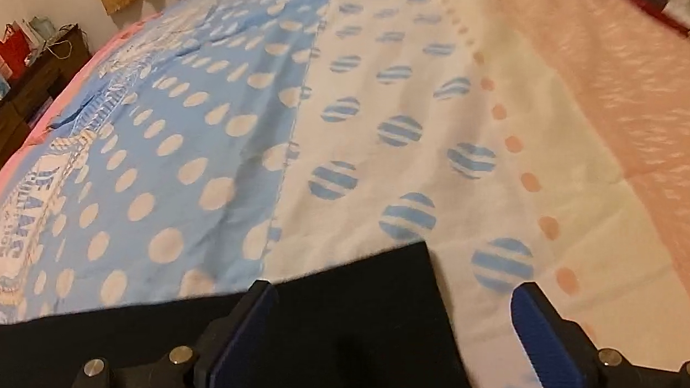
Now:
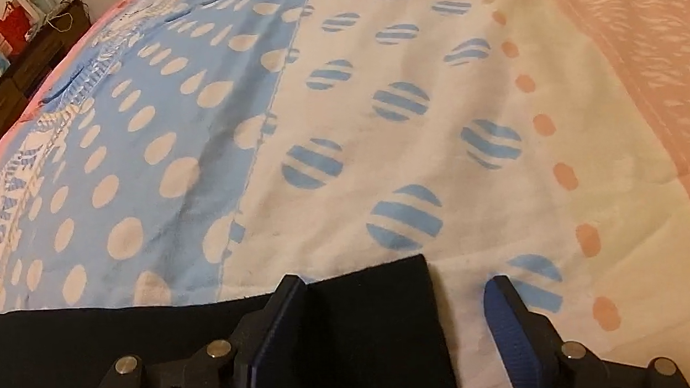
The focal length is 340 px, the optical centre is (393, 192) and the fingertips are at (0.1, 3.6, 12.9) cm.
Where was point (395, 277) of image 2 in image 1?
[403, 257]
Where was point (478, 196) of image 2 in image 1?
[463, 199]
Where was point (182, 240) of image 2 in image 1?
[223, 243]
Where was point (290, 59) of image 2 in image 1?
[304, 96]
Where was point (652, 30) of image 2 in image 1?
[613, 57]
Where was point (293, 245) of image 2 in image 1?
[321, 241]
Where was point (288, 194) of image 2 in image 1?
[315, 204]
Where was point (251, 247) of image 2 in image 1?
[287, 244]
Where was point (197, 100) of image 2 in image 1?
[225, 131]
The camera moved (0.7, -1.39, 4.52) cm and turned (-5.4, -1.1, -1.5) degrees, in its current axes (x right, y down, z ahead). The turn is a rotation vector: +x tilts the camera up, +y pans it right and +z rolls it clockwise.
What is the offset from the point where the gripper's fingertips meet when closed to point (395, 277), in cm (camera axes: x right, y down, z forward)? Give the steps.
Same point in image 1: (403, 257)
Lens distortion: small
Without the rotation = (403, 257) rotated by (5.4, 1.1, 1.5) degrees = (408, 225)
Disparity in y = 225 - 277 = -52 px
Pixels from centre = 225 - 192 = 33 px
Depth = (focal length * move down - pixels from centre * move ahead) / disparity = (340 * (-1.39) - 33 * 4.52) / (-52) = (-472.6 - 149.16) / (-52) = -621.76 / (-52) = 12.0 cm
Right of the camera = (x - centre x) * depth / focal length = (395 - 393) * 12.0 / 340 = 0.1 cm
Down from the camera = (y - centre y) * depth / focal length = (277 - 192) * 12.0 / 340 = 3.0 cm
Offset = (right, down, depth) - fingertips = (0.1, 3.0, 12.0) - (0.1, 3.6, 12.9) = (0.0, -0.6, -0.9) cm
Between the fingers? yes
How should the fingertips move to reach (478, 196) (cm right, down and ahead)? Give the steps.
Same point in image 1: (463, 199)
Lens distortion: small
Without the rotation = (463, 199) rotated by (5.4, 1.1, 1.5) degrees = (470, 169)
Disparity in y = 169 - 196 = -27 px
Pixels from centre = 169 - 192 = -23 px
Depth = (focal length * move down - pixels from centre * move ahead) / disparity = (340 * (-1.39) - (-23) * 4.52) / (-27) = (-472.6 - (-103.96)) / (-27) = -368.64 / (-27) = 13.7 cm
Right of the camera = (x - centre x) * depth / focal length = (478 - 393) * 13.7 / 340 = 3.4 cm
Down from the camera = (y - centre y) * depth / focal length = (196 - 192) * 13.7 / 340 = 0.2 cm
Offset = (right, down, depth) - fingertips = (3.4, 0.2, 13.7) - (0.1, 3.6, 12.9) = (3.3, -3.4, 0.8) cm
Between the fingers? no
